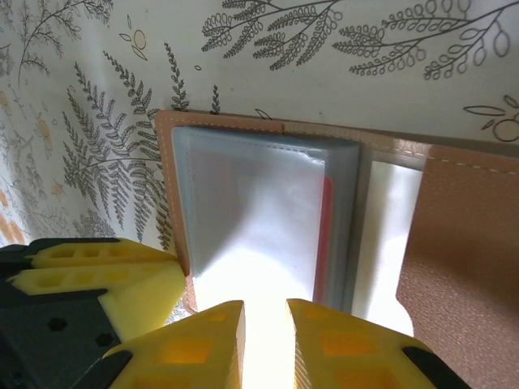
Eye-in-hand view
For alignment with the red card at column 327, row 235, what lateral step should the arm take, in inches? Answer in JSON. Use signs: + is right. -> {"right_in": 0.7}
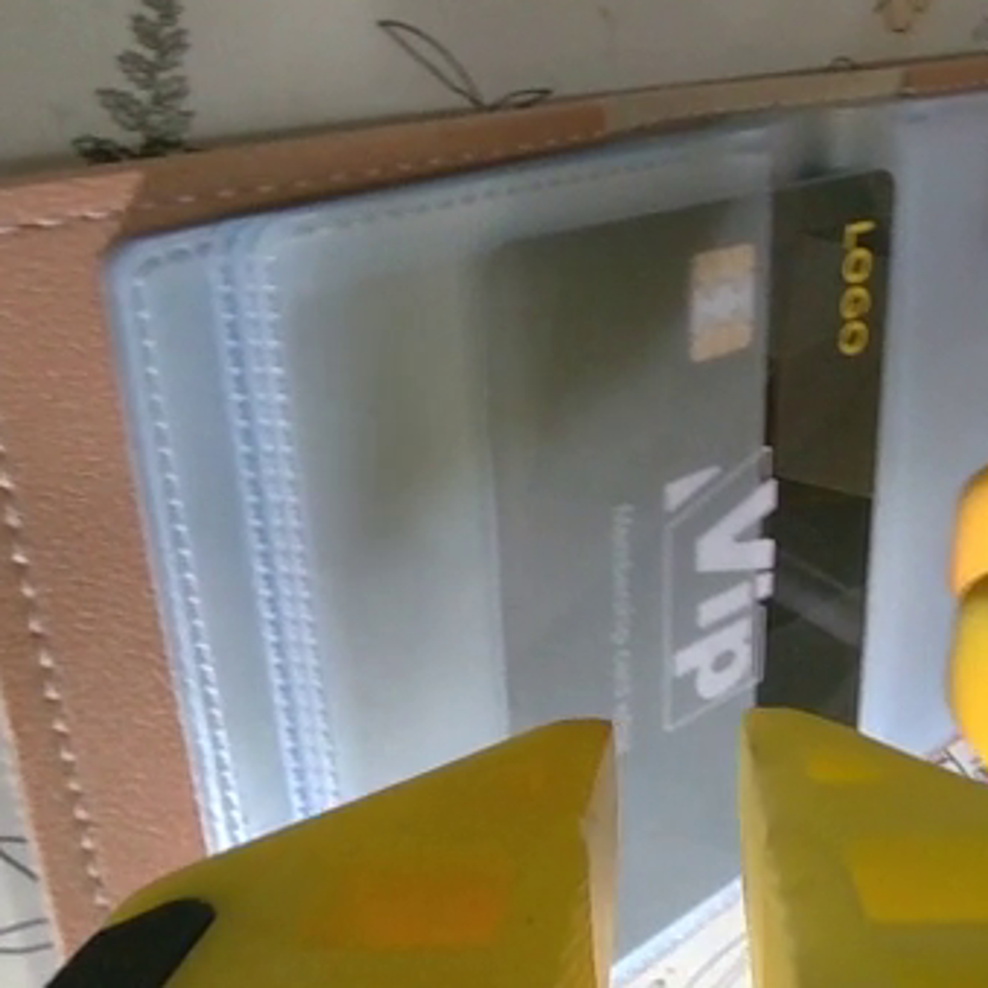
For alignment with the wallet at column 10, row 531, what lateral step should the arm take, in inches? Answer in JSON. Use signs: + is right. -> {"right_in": -1.9}
